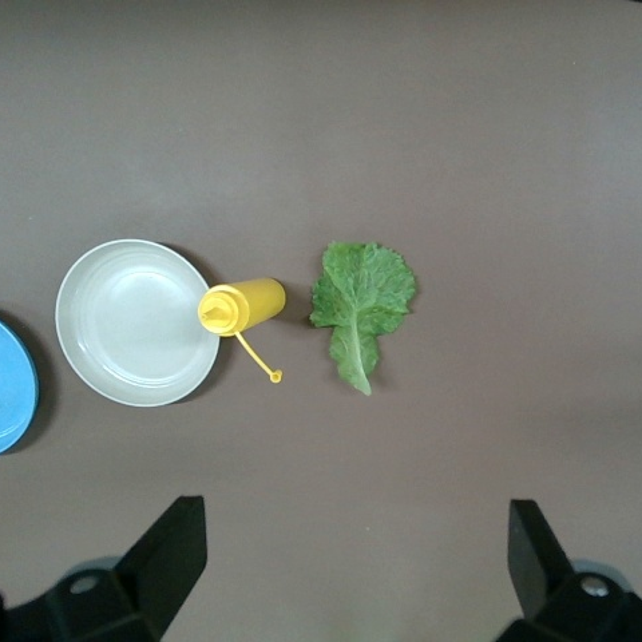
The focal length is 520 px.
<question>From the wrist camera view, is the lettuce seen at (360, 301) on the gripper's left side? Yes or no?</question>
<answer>Yes</answer>
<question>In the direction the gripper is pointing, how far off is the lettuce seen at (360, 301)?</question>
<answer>Approximately 42.6cm</answer>
